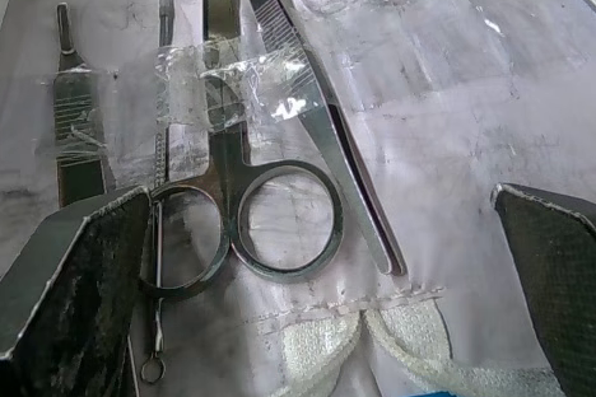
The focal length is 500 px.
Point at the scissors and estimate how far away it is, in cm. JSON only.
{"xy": [231, 180], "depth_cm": 10.4}
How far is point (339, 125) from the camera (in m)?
0.106
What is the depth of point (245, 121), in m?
0.113
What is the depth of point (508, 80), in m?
0.114
